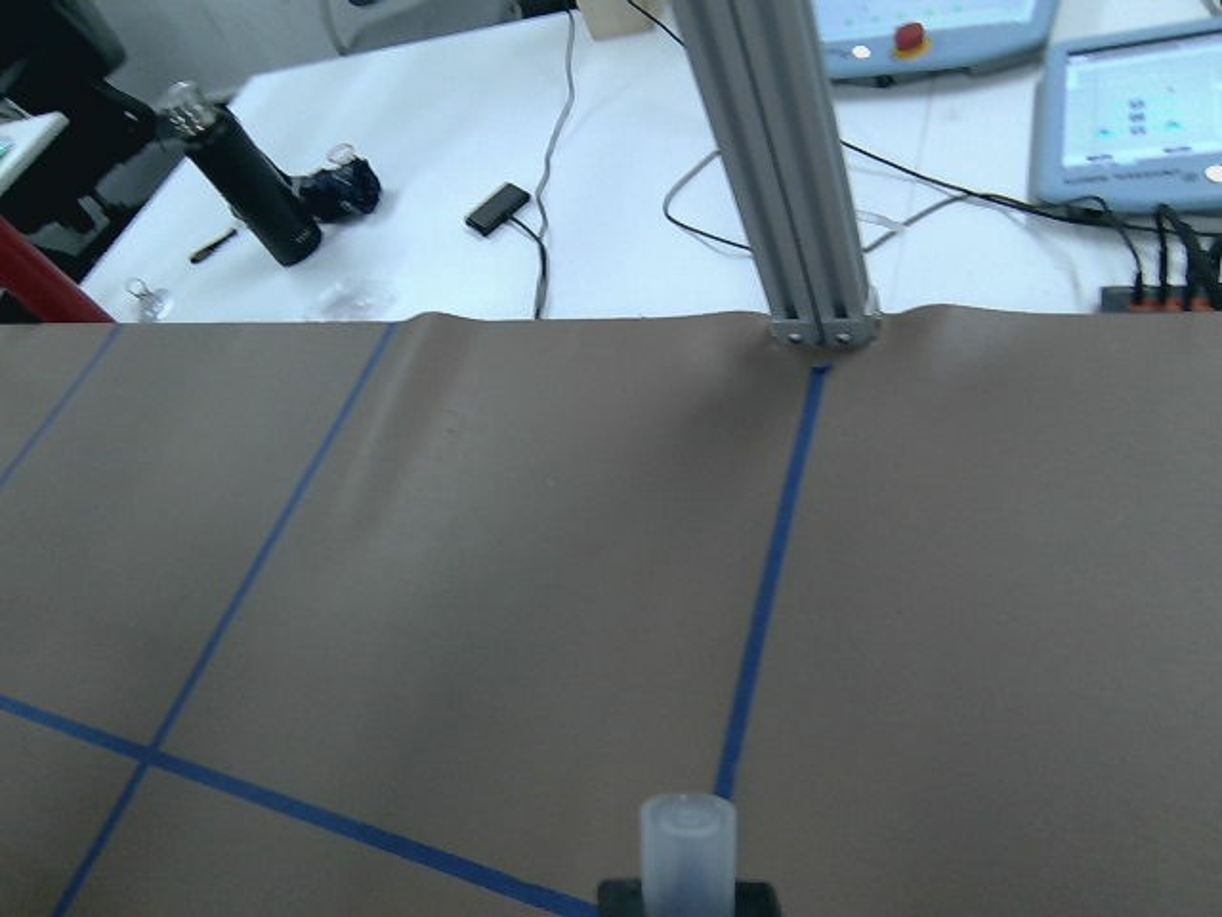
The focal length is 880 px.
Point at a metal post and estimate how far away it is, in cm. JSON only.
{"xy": [753, 48], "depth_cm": 45.0}
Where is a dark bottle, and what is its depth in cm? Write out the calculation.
Pixel: (256, 190)
Edge pixels: (218, 189), (260, 153)
Apparent span = sqrt((260 - 218)^2 + (189 - 153)^2) = 55 px
Real span: about 6.5 cm
Distance from the camera = focal length * real span / apparent span = 880 * 6.5 / 55 = 104.0 cm
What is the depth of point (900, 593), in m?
0.50
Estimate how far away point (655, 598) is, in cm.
56.5
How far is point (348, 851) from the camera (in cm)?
52.8
